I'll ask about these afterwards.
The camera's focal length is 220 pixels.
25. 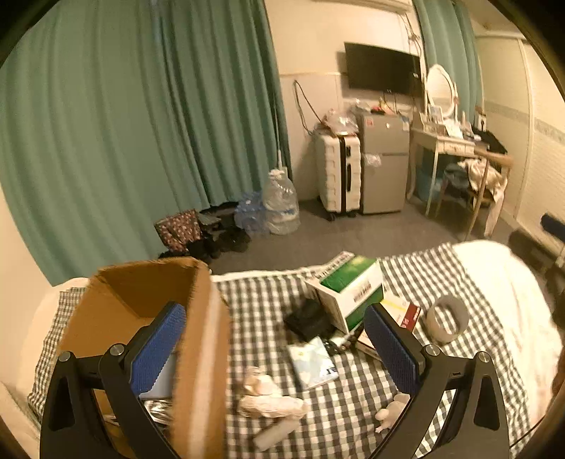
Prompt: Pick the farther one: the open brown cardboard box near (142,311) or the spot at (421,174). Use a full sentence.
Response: Comparing the spot at (421,174) and the open brown cardboard box near (142,311), the more distant object is the spot at (421,174).

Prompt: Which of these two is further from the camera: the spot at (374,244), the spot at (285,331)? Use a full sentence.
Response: In this photo, of the spot at (374,244) and the spot at (285,331), the more distant one is the spot at (374,244).

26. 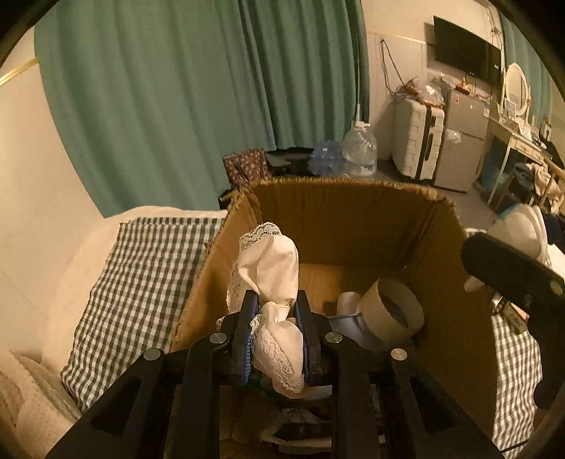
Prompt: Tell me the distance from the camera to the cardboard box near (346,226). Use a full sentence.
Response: The camera sees the cardboard box near (346,226) at a depth of 0.23 m.

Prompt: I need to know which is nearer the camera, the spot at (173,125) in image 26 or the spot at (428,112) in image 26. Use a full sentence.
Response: Of the spot at (173,125) in image 26 and the spot at (428,112) in image 26, nearest the camera position is the spot at (173,125) in image 26.

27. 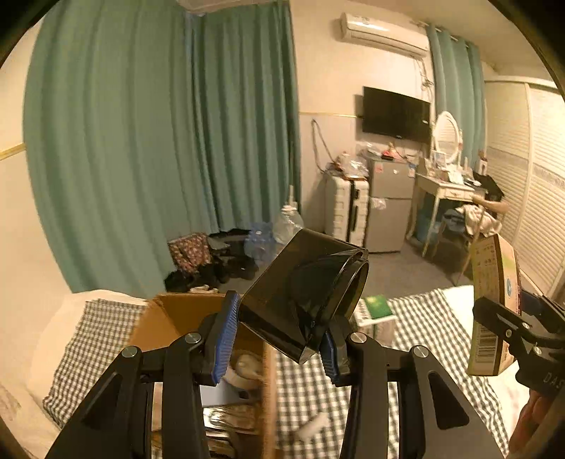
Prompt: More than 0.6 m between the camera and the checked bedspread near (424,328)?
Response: no

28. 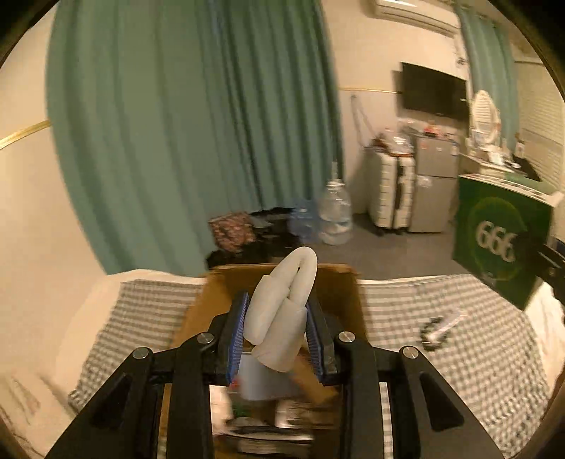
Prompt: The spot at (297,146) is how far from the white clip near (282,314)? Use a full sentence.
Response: A straight line from the white clip near (282,314) to the spot at (297,146) would be 1.89 m long.

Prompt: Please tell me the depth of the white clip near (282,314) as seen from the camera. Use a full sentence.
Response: Seen from the camera, the white clip near (282,314) lies at a depth of 0.10 m.

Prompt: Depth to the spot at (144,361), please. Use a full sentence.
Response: The z-distance from the camera to the spot at (144,361) is 0.06 m.

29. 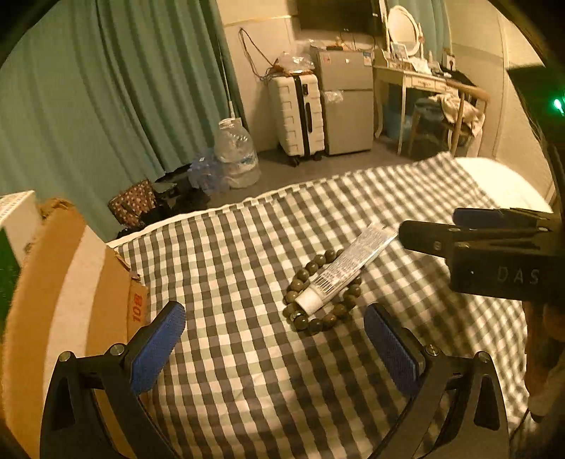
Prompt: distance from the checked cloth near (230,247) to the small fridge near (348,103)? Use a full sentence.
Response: Between the checked cloth near (230,247) and the small fridge near (348,103), the distance is 1.40 m.

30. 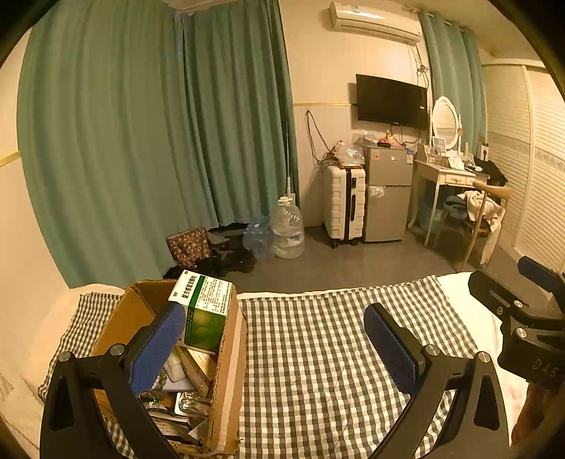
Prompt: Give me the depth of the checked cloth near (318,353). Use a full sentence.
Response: The distance between the lens and the checked cloth near (318,353) is 0.36 m.

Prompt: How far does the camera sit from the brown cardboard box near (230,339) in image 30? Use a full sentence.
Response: The brown cardboard box near (230,339) in image 30 is at a depth of 0.28 m.

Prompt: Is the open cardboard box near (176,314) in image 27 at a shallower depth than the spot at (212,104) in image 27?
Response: yes

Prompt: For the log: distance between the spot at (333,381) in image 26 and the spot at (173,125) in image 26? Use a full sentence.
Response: The vector from the spot at (333,381) in image 26 to the spot at (173,125) in image 26 has a length of 0.96 m.

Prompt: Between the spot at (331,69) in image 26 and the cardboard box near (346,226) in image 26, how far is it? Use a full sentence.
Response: The direct distance between the cardboard box near (346,226) in image 26 and the spot at (331,69) in image 26 works out to 1.68 m.

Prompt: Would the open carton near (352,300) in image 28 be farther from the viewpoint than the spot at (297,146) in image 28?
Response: no

